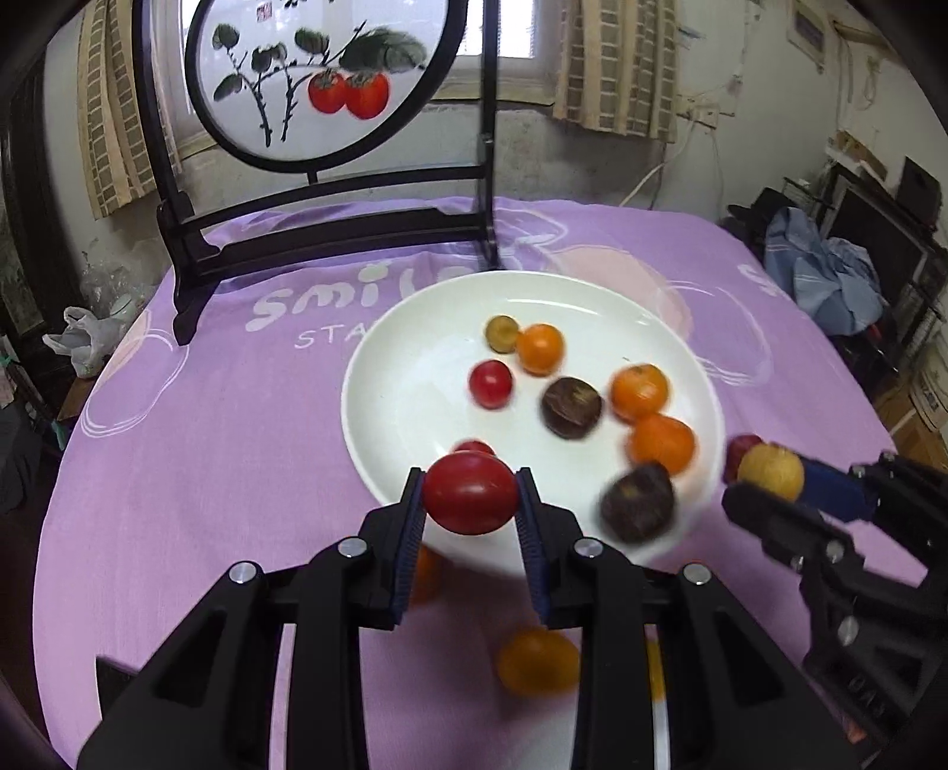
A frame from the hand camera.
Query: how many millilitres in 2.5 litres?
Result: 2500 ml
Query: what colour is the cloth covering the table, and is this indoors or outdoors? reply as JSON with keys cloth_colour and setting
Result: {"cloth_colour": "purple", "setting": "indoors"}
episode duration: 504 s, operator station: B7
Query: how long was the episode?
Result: 504 s
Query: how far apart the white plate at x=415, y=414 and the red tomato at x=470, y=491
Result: Approximately 14.4cm
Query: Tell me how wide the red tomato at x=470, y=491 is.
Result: Approximately 2.9cm
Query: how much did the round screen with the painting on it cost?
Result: I can't tell its price from a photo.
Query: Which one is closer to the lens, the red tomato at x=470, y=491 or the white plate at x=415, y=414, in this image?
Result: The red tomato
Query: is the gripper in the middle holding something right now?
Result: Yes, it's holding a shiny red fruit that looks like a small tomato.
